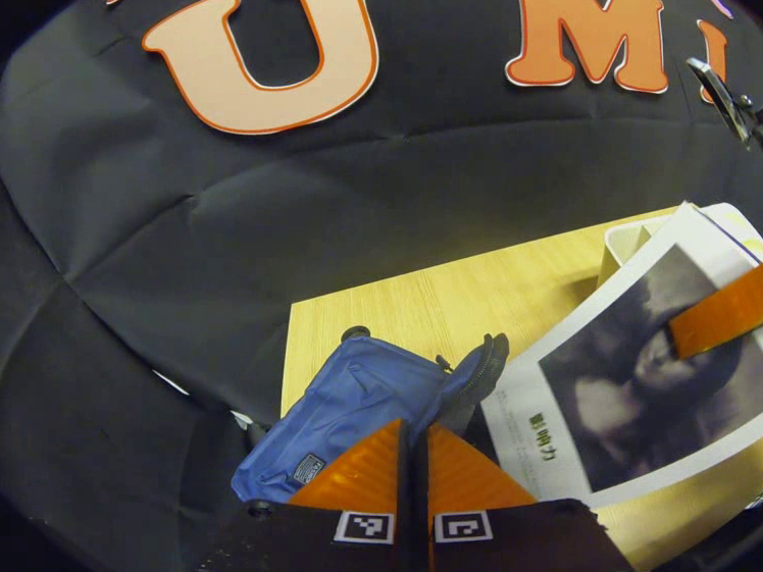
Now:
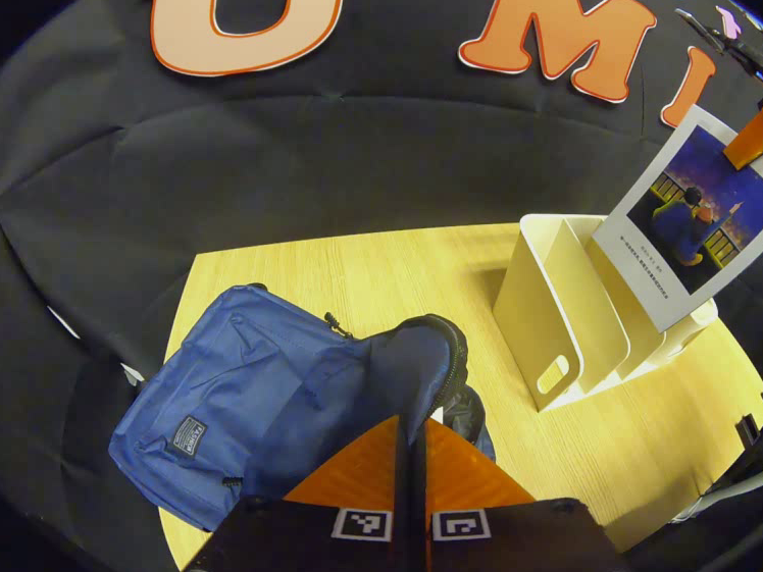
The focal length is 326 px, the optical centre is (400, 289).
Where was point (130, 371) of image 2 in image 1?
[239, 416]
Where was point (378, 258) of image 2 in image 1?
[473, 285]
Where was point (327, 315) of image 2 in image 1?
[438, 357]
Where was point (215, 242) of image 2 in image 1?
[308, 290]
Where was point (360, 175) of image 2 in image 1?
[441, 209]
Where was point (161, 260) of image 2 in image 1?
[258, 314]
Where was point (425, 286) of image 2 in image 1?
[519, 305]
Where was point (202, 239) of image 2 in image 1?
[295, 289]
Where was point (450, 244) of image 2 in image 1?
[535, 260]
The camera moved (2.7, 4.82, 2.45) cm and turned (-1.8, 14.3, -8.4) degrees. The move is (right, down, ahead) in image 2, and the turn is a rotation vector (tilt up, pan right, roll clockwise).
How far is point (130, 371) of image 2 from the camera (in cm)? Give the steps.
In image 1: (239, 416)
Lens distortion: too large to triangulate
Depth by eye ≈ 58.5 cm
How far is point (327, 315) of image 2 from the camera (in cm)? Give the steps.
In image 1: (438, 357)
Lens distortion: too large to triangulate
Depth by eye ≈ 52.7 cm
